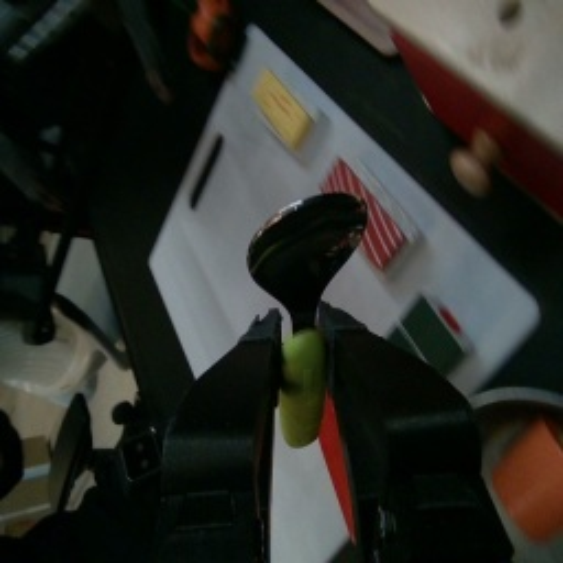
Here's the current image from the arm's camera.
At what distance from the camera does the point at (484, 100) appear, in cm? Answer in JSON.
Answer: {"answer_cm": 14.6}
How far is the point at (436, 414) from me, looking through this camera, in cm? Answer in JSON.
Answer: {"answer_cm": 7.3}
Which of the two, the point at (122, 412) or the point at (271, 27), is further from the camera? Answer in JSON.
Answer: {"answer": "point at (122, 412)"}
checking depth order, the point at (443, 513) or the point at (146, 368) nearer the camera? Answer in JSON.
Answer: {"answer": "point at (443, 513)"}
